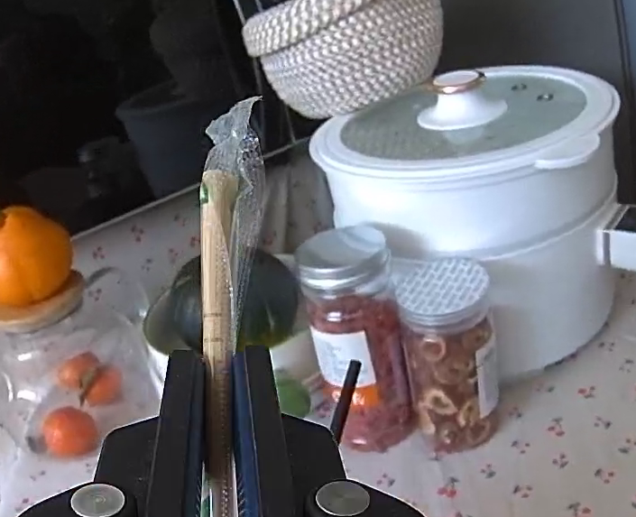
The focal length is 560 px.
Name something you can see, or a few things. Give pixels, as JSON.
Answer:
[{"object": "clear plastic sleeve", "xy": [226, 248]}]

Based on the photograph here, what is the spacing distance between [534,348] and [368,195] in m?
0.165

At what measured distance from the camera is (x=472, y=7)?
746mm

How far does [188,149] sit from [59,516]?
0.609 metres

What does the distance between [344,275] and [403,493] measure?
15.0cm

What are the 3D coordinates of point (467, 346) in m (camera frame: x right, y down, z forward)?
(0.093, 0.055, 0.402)

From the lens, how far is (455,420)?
0.429 m

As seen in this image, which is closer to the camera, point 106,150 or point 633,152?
point 106,150

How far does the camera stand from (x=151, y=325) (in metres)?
0.515

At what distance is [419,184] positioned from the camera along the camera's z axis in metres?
0.413

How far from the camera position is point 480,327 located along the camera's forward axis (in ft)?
1.325

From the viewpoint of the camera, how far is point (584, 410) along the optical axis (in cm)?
44.1

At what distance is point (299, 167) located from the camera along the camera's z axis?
0.780 m

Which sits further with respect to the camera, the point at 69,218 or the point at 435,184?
the point at 69,218

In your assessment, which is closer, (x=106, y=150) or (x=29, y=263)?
(x=29, y=263)

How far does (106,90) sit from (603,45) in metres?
0.506

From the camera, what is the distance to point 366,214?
45.1cm

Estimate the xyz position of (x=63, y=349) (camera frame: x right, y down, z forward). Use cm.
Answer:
(-19.6, 7.4, 49.1)
